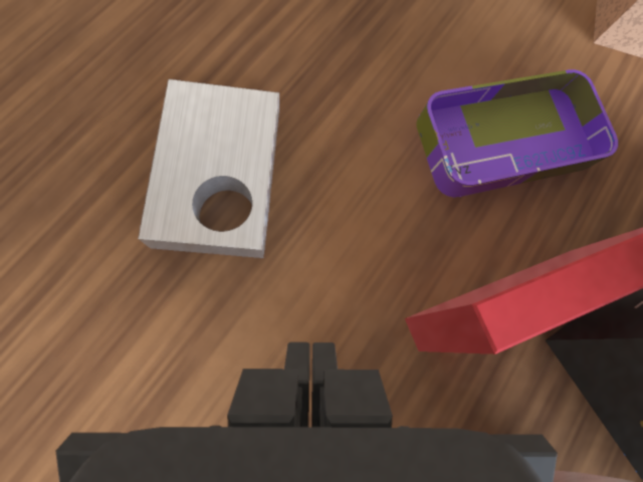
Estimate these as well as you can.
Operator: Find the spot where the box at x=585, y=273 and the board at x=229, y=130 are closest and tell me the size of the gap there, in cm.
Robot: 6.4 centimeters
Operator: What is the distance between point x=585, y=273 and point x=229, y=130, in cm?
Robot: 13.5 centimeters
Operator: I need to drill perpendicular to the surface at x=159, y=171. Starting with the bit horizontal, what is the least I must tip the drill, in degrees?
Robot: 90°
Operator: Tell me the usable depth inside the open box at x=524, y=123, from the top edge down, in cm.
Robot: 1.3 centimeters
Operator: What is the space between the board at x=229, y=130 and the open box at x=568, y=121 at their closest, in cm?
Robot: 6.5 centimeters
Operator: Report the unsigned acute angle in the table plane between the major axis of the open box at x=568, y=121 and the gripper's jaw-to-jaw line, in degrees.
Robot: 15°
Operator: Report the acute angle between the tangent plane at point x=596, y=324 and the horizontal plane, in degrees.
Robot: 90°
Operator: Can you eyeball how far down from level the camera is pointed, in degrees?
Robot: 74°
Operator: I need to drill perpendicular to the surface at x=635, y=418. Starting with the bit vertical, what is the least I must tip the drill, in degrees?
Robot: 90°
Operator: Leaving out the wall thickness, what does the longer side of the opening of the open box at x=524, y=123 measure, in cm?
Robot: 8.2 centimeters
